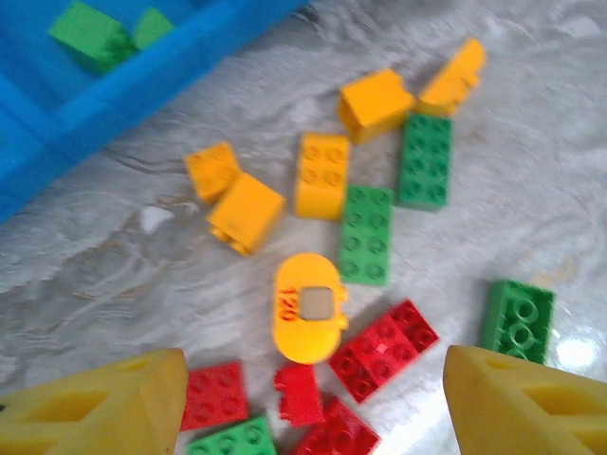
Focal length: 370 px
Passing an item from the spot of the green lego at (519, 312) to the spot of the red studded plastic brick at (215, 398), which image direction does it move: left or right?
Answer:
left
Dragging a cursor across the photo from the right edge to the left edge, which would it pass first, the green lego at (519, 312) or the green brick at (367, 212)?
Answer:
the green lego
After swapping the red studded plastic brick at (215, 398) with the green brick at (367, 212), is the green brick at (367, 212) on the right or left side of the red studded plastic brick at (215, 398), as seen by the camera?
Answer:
left
